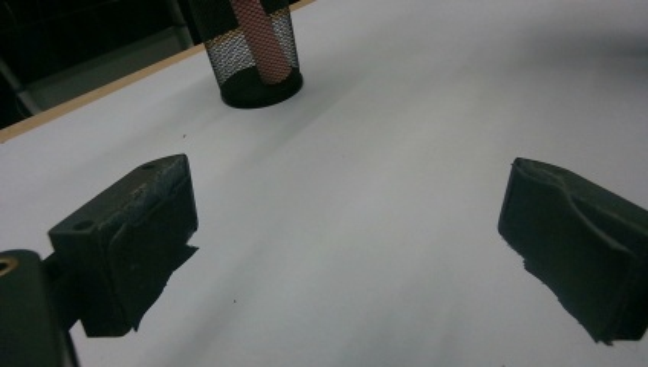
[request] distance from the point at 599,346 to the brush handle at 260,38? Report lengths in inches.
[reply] They're about 11.3 in apart.
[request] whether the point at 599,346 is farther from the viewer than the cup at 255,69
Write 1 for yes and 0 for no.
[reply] 0
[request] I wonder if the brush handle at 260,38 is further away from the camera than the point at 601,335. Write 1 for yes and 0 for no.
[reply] 1
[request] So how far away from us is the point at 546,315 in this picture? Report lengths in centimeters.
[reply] About 13.4 cm from the camera.
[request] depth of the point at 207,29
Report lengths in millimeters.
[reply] The point at 207,29 sits about 275 mm away.
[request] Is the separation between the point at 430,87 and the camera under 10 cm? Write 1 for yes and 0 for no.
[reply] 0
